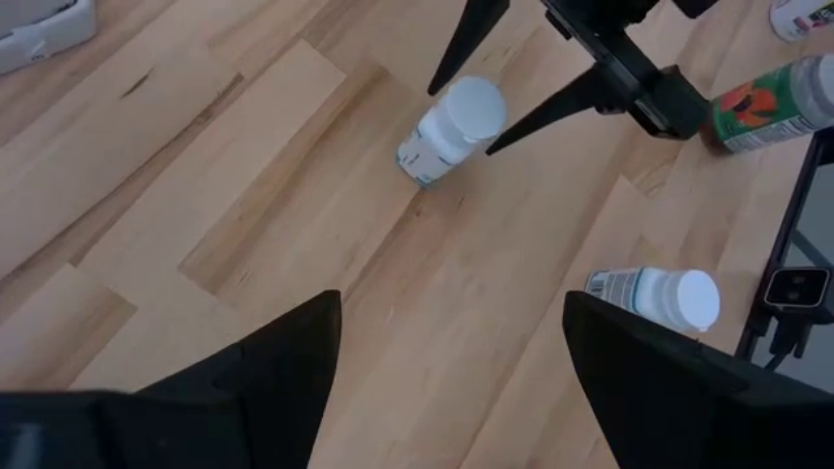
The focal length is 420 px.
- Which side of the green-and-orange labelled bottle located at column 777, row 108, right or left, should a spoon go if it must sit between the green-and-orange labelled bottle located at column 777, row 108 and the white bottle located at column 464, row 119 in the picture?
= left
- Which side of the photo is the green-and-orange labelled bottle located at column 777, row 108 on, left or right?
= right
